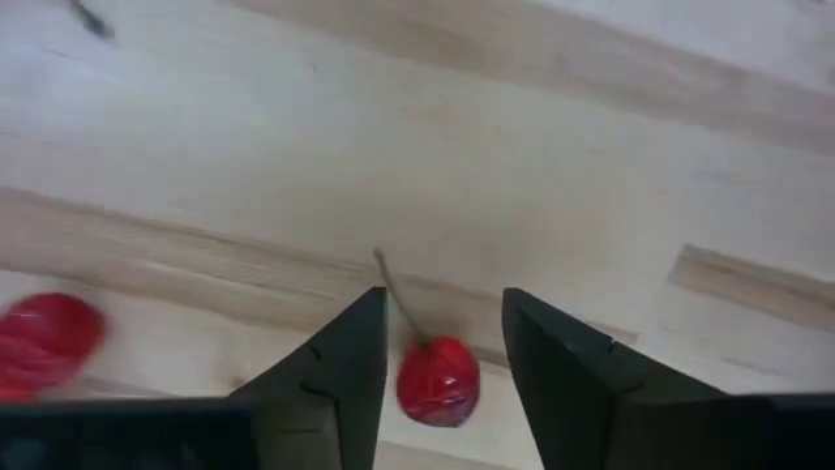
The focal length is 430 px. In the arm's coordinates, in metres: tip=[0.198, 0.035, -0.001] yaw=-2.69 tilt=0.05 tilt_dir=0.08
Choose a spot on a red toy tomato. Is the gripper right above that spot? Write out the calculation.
Red toy tomato: at (50, 324)
Where the gripper would land: (457, 288)
Gap right in the picture ≈ -0.104 m
Gap up in the picture ≈ -0.004 m
Picture right, in the arm's axes = (cos(yaw), sin(yaw)) = (cos(-2.69), sin(-2.69)) = (-0.900, -0.436)
Picture up, in the arm's axes = (-sin(yaw), cos(yaw)) = (0.436, -0.900)
Move = gap right × picture right + gap up × picture up = -0.104 × (-0.900, -0.436) + (-0.004) × (0.436, -0.900) = (0.092, 0.049) m
Goal = tip + move = (0.198, 0.035) + (0.092, 0.049) = (0.290, 0.084) m
Distance to move = √(0.092² + 0.049²) = 0.104 m
Lined up (within 0.02 m)? 0.104 ≥ 0.02, so no
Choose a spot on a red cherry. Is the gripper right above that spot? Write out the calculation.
Red cherry: at (439, 379)
Where the gripper would land: (457, 288)
Gap right in the picture ≈ -0.005 m
Gap up in the picture ≈ -0.018 m
Picture right, in the arm's axes = (cos(yaw), sin(yaw)) = (cos(-2.69), sin(-2.69)) = (-0.900, -0.436)
Picture up, in the arm's axes = (-sin(yaw), cos(yaw)) = (0.436, -0.900)
Move = gap right × picture right + gap up × picture up = -0.005 × (-0.900, -0.436) + (-0.018) × (0.436, -0.900) = (-0.003, 0.018) m
Goal = tip + move = (0.198, 0.035) + (-0.003, 0.018) = (0.195, 0.053) m
Distance to move = √((-0.003)² + 0.018²) = 0.018 m
Lined up (within 0.02 m)? 0.018 < 0.02, so yes
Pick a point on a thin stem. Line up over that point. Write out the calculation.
Thin stem: at (424, 338)
Where the gripper would land: (457, 288)
Gap right in the picture ≈ -0.009 m
Gap up in the picture ≈ -0.017 m
Picture right, in the arm's axes = (cos(yaw), sin(yaw)) = (cos(-2.69), sin(-2.69)) = (-0.900, -0.436)
Picture up, in the arm's axes = (-sin(yaw), cos(yaw)) = (0.436, -0.900)
Move = gap right × picture right + gap up × picture up = -0.009 × (-0.900, -0.436) + (-0.017) × (0.436, -0.900) = (0.001, 0.019) m
Goal = tip + move = (0.198, 0.035) + (0.001, 0.019) = (0.199, 0.054) m
Distance to move = √(0.001² + 0.019²) = 0.019 m
Lined up before the move (within 0.02 m)? 0.019 < 0.02, so yes
